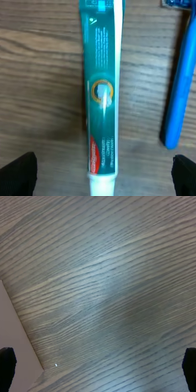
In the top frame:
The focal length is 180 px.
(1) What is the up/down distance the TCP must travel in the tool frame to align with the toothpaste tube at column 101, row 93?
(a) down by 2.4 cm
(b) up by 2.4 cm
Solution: b
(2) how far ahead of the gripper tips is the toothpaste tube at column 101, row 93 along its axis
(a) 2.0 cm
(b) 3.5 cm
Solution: b
